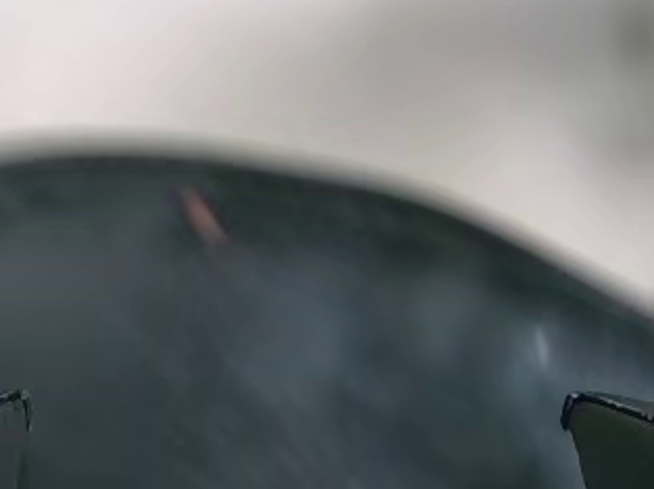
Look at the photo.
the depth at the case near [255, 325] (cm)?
12.5 centimetres
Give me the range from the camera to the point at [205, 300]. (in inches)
5.0 inches
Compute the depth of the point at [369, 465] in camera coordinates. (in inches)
4.4 inches
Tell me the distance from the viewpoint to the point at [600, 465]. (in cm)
9.6 centimetres
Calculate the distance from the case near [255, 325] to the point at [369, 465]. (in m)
0.028 metres
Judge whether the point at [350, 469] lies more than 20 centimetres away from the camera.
no
